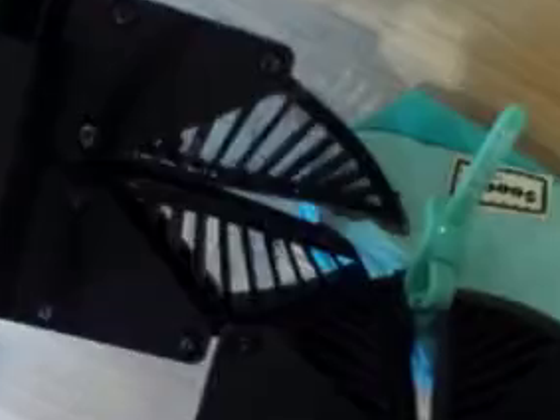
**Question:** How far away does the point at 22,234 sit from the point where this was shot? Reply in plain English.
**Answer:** Along the camera's viewing axis, the point at 22,234 is 0.186 meters out.

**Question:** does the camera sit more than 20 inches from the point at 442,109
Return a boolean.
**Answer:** false

